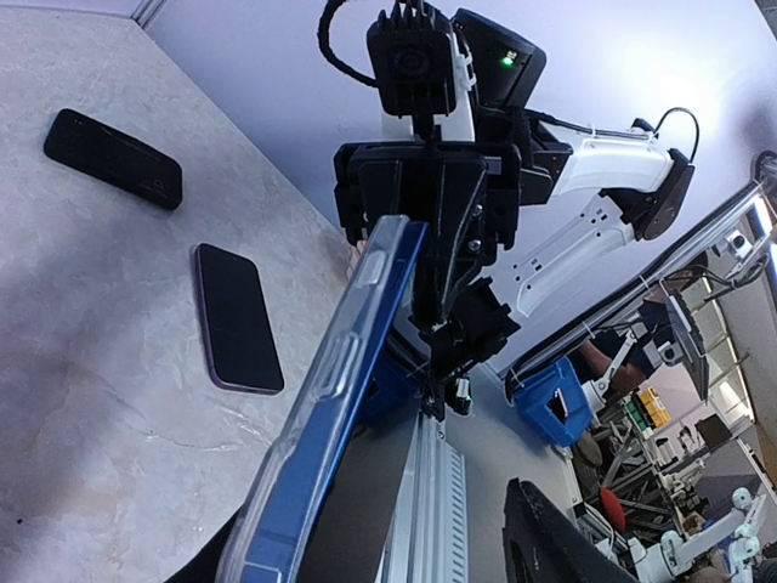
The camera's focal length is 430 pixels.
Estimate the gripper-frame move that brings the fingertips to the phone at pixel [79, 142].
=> 28.0 centimetres to the left, then 7.6 centimetres up, then 26.9 centimetres forward
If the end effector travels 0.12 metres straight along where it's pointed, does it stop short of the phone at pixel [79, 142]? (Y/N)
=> Y
